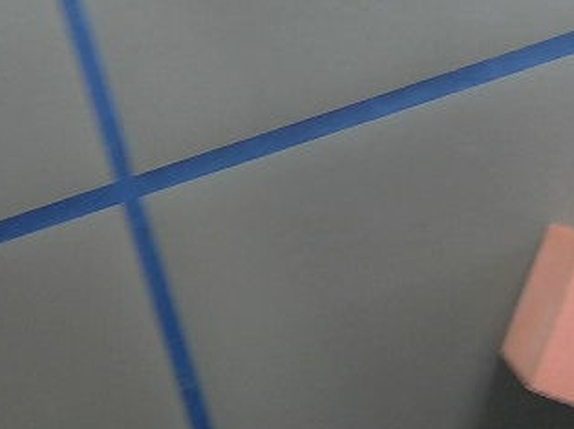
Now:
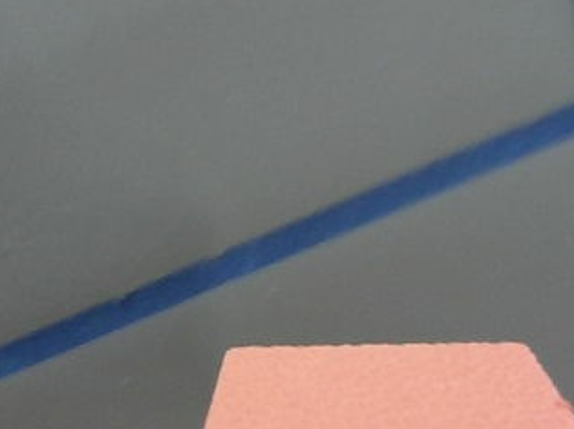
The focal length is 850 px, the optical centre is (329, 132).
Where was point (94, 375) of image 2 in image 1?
out of view
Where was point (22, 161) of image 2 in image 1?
out of view
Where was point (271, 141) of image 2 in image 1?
out of view
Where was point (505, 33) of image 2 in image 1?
out of view
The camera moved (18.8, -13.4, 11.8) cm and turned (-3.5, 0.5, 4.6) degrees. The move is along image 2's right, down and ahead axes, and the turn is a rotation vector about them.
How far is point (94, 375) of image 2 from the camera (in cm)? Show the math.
Match in image 1: out of view, so can't triangulate
Depth ≈ 26.9 cm
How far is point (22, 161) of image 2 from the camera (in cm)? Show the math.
Match in image 1: out of view, so can't triangulate
Depth ≈ 26.6 cm
